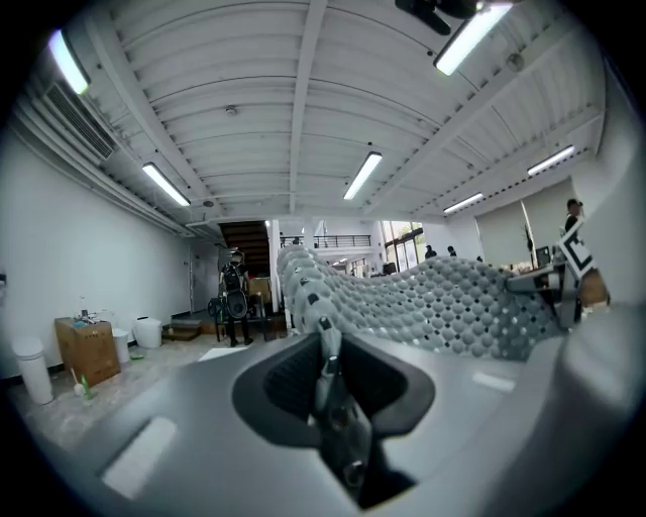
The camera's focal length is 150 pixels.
[INFO] distance from camera to the spot at x=190, y=293: 3.36 m
[INFO] distant one of the spot at x=336, y=166, the spot at x=287, y=330: The spot at x=287, y=330
[INFO] the spot at x=225, y=193 distance from viewpoint: 2.54 m
